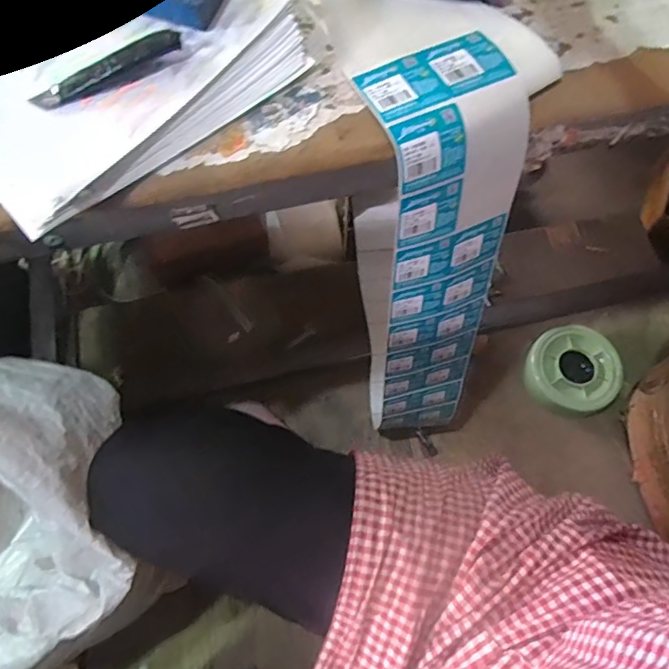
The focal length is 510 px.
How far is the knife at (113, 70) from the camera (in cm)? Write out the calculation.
Opposite edges: (36, 106), (179, 32)
Real size across the view ≈ 11.5 cm
Size in the image = sqrt((179 - 36)^2 + (106 - 32)^2) = 161 px
Depth = focal length * real size / size in the image = 510 * 11.5 / 161 = 36.4 cm
